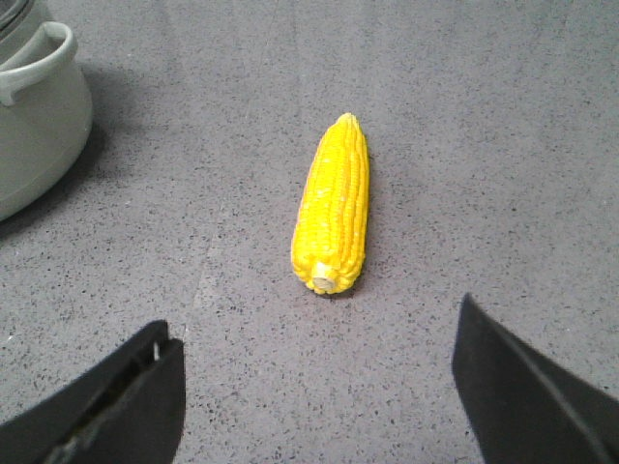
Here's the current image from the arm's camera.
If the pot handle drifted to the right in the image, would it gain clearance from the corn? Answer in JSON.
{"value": "no"}

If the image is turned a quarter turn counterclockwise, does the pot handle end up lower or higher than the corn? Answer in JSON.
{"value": "lower"}

